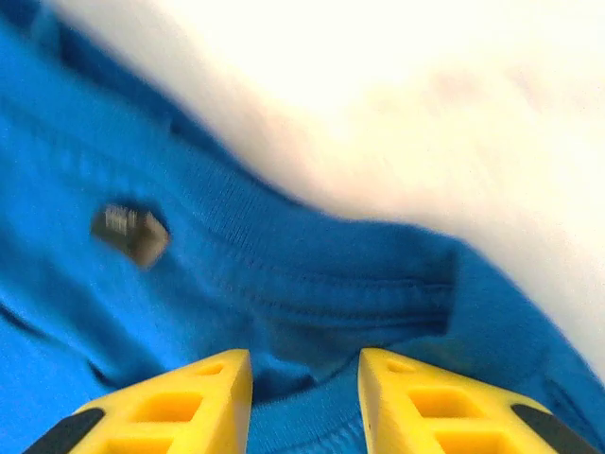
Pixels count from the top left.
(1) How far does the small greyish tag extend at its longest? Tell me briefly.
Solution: Probably 2.3 cm.
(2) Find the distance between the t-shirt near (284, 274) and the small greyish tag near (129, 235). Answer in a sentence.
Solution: It's about 4.7 cm.
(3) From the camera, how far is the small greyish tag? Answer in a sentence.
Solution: It's 10.5 cm away.
